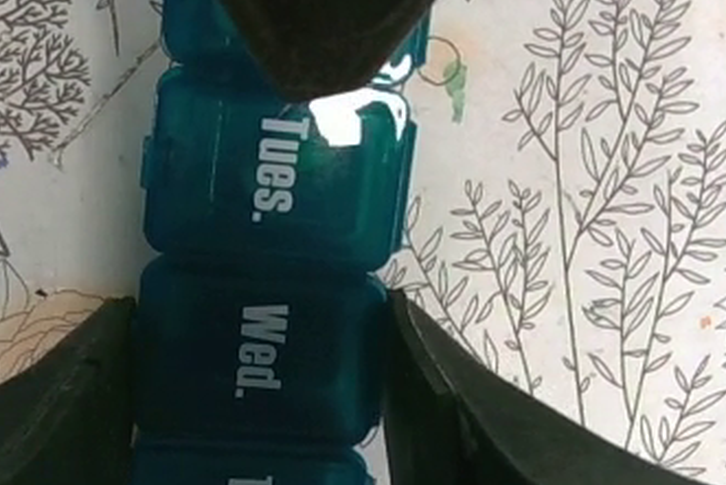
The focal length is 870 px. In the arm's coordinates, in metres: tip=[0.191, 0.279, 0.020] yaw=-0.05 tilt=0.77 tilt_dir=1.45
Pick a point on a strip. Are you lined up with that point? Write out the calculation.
Strip: pixel (268, 198)
Spot straight below the gripper: (260, 318)
Gap right in the picture ≈ 0.000 m
Gap up in the picture ≈ 0.022 m
Picture right, in the arm's axes = (cos(yaw), sin(yaw)) = (cos(-0.05), sin(-0.05)) = (0.999, -0.050)
Picture up, in the arm's axes = (-sin(yaw), cos(yaw)) = (0.050, 0.999)
Move = gap right * picture right + gap up * picture up = 0.000 * (0.999, -0.050) + 0.022 * (0.050, 0.999) = (0.001, 0.022) m
Target = tip + move = (0.191, 0.279) + (0.001, 0.022) = (0.192, 0.301) m
Length of the move = sqrt(0.001^2 + 0.022^2) = 0.022 m
Lined up (within 0.02 m)? 0.022 >= 0.02, so no
